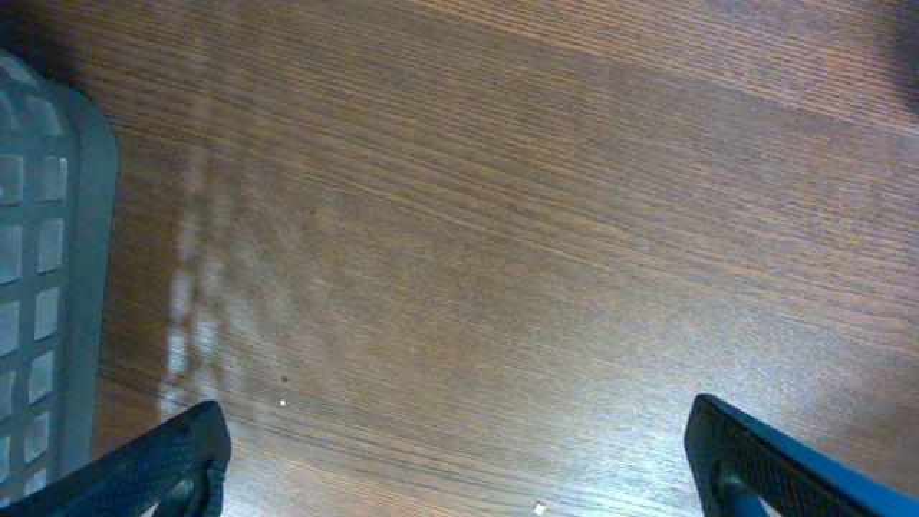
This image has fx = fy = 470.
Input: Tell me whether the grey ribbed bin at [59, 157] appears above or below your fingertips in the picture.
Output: above
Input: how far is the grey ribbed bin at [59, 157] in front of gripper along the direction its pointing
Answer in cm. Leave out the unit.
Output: 15.3
